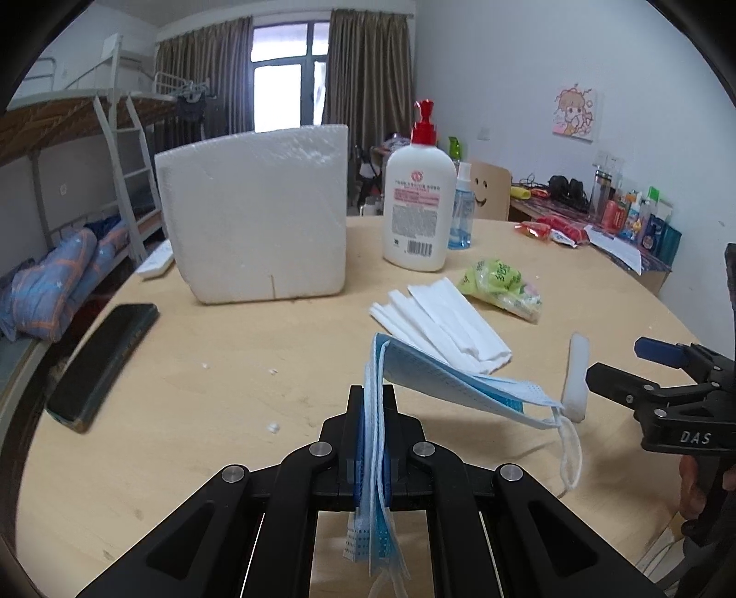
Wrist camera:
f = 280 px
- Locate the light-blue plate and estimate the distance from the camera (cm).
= No light-blue plate visible
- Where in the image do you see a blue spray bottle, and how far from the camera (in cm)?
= (462, 212), 36.4 centimetres
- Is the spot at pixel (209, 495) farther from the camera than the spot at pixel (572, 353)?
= No
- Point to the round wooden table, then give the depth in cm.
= (193, 368), 19.4 centimetres
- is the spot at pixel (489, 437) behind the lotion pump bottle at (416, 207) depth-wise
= No
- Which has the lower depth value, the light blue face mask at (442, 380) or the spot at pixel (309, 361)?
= light blue face mask at (442, 380)
